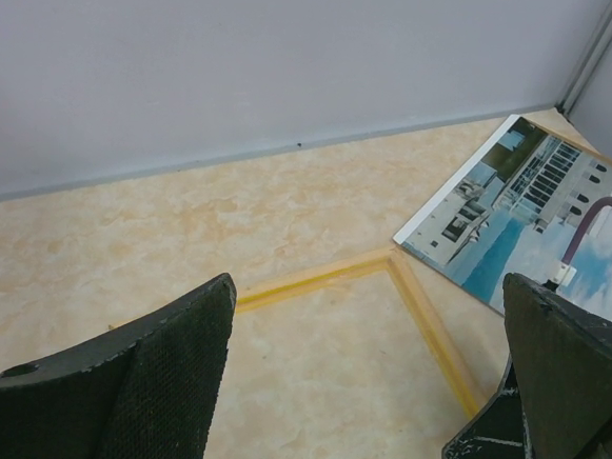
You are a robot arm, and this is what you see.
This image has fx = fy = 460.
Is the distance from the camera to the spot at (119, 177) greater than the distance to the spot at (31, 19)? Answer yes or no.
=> Yes.
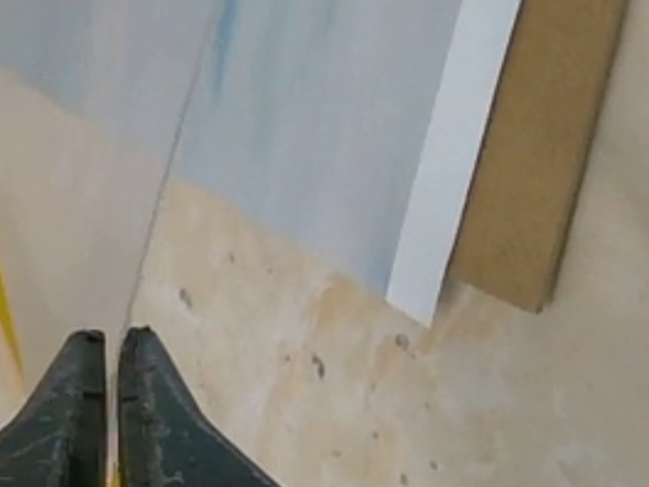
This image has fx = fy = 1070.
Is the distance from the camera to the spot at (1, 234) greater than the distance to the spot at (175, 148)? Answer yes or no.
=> Yes.
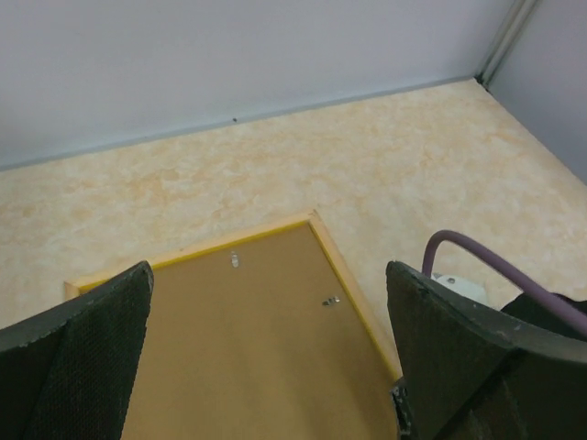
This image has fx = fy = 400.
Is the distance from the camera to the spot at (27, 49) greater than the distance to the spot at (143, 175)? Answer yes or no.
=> No.
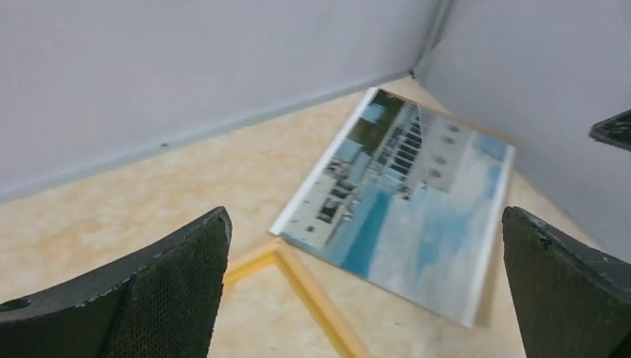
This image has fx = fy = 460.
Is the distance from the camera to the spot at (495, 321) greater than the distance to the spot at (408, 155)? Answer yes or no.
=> No.
